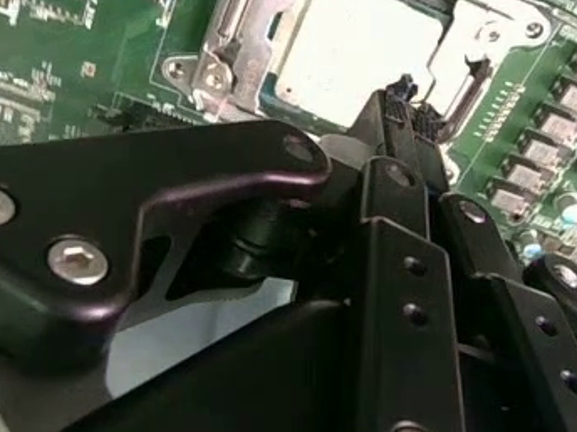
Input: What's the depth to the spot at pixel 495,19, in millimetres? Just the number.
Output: 183
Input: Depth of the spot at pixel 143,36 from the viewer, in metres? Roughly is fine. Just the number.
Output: 0.20
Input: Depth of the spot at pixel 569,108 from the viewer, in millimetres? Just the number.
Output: 197
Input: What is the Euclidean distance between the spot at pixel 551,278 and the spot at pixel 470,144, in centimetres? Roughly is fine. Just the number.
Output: 10
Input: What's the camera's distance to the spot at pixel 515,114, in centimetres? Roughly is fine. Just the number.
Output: 21
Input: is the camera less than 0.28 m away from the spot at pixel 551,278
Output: Yes.
